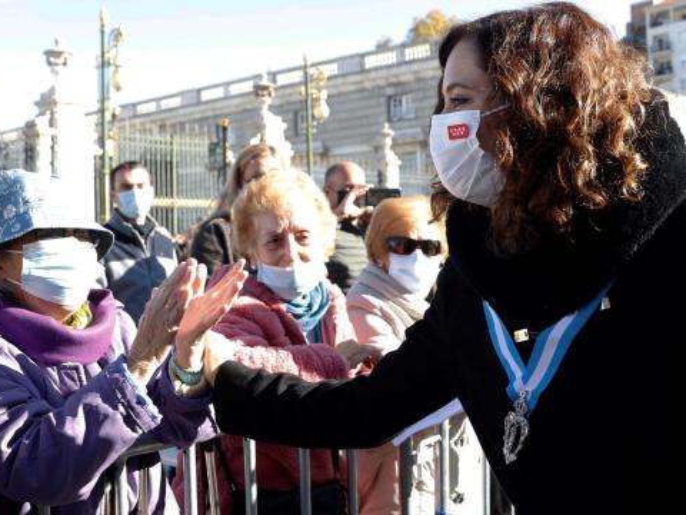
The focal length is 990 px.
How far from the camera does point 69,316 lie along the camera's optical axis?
2.87 meters

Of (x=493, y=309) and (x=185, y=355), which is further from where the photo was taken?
(x=185, y=355)

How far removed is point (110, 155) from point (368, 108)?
25.1 m

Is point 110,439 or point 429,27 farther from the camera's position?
point 429,27

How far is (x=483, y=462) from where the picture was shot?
3663 millimetres

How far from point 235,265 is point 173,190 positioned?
21672mm

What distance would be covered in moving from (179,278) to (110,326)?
0.48m

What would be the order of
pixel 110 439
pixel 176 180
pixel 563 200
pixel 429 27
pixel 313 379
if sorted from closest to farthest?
pixel 563 200 → pixel 110 439 → pixel 313 379 → pixel 176 180 → pixel 429 27

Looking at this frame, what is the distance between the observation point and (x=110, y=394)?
242 cm

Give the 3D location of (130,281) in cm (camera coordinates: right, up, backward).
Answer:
(-140, -16, -663)

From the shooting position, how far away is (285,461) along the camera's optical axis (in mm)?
3186

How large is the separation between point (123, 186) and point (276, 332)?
4.33 m

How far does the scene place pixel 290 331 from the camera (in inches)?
135

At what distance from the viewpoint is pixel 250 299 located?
341 centimetres

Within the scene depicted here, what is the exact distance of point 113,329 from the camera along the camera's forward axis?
9.46 ft

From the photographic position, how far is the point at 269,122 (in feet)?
76.5

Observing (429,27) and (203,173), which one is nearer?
(203,173)

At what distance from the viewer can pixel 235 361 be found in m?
2.58

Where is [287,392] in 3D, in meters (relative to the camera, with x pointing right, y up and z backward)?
(-0.14, -0.33, -2.46)

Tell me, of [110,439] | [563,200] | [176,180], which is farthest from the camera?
[176,180]

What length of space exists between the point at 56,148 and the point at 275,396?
57.5ft

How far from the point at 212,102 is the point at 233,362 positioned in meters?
49.2

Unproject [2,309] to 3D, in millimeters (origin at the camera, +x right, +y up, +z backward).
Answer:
(-910, -139, -2684)
